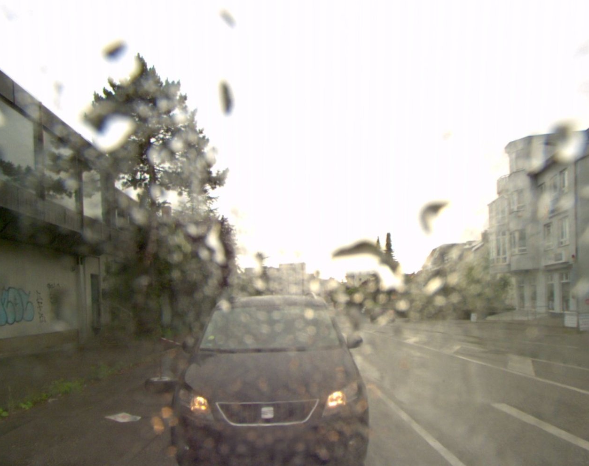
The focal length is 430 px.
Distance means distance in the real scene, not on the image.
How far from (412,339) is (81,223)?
14.1m

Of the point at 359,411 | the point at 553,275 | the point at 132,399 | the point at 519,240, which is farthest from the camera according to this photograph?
the point at 519,240

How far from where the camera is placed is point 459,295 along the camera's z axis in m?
48.9

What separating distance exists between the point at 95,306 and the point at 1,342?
5423 millimetres

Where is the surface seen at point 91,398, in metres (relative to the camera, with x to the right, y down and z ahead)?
(-3.78, 3.07, 7.44)

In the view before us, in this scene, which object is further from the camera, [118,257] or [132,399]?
[118,257]

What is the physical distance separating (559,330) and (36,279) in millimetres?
22062

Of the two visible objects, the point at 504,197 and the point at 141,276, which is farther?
the point at 504,197

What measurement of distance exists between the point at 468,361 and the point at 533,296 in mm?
23478

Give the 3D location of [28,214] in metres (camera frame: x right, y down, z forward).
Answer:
(-7.31, -0.44, 11.83)

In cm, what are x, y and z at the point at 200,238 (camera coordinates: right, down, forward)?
(-631, 53, 2904)

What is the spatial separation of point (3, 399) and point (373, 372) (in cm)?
759

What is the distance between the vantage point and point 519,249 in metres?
30.6

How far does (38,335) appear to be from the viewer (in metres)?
13.6

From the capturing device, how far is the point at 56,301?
49.5 ft

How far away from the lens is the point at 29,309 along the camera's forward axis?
13391 mm

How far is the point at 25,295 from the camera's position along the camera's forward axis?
13.2 m

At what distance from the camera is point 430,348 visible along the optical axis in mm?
14661

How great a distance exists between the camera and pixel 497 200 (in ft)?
110

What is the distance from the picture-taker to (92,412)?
6405 millimetres

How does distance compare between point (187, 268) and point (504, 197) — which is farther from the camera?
point (504, 197)

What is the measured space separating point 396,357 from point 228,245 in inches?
791

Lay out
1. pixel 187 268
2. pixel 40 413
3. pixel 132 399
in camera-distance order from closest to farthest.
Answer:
pixel 40 413 → pixel 132 399 → pixel 187 268
